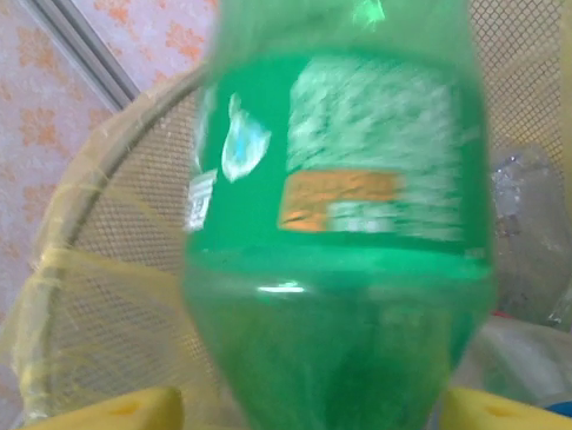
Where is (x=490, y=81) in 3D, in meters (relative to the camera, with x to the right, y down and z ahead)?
(0.106, -0.069, 0.235)

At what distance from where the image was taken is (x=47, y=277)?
182 millimetres

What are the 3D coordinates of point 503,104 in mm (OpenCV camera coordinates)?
(115, -59, 239)

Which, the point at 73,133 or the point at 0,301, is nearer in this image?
the point at 0,301

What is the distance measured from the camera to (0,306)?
56.7 centimetres

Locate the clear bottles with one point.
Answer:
(531, 240)

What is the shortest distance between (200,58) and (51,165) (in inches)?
9.37

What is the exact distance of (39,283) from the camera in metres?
0.180

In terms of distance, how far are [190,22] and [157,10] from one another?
42mm

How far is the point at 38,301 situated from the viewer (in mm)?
175

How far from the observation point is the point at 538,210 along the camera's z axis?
25.0 cm

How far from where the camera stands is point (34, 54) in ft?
1.929

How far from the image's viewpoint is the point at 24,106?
58.0 centimetres

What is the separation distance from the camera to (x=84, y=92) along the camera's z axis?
64.7cm

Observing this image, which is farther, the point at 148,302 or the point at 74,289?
the point at 148,302

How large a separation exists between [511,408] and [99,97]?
0.692 m

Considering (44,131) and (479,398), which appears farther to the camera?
(44,131)

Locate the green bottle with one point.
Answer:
(337, 264)

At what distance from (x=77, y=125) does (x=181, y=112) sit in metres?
0.461
